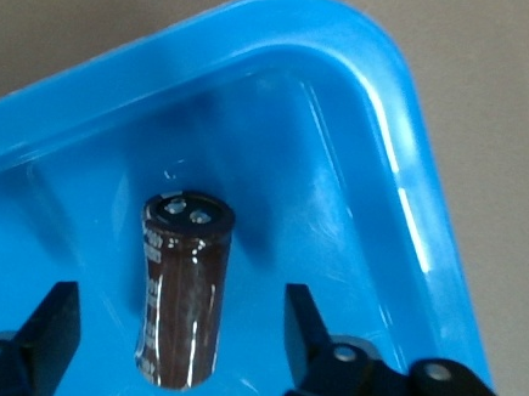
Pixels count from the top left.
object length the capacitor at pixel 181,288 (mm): 67
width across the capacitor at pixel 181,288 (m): 0.024
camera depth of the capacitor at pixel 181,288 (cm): 14.5
